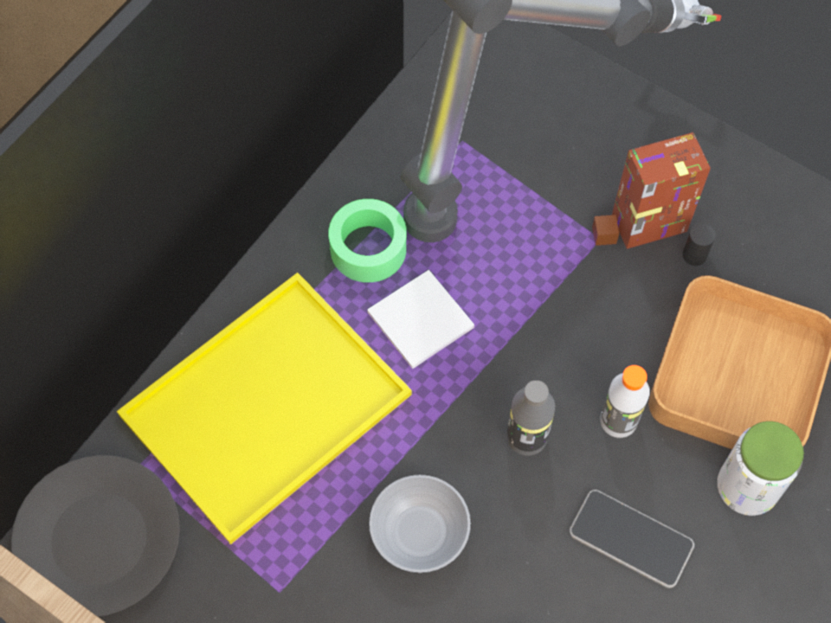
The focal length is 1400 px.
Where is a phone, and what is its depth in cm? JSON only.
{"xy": [632, 538], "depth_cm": 183.7}
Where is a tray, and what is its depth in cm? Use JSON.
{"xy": [264, 406], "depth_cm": 192.1}
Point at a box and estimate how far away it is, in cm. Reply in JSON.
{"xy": [660, 189], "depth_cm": 190.1}
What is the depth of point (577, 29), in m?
2.99
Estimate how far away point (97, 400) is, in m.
2.23
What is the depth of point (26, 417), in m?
2.05
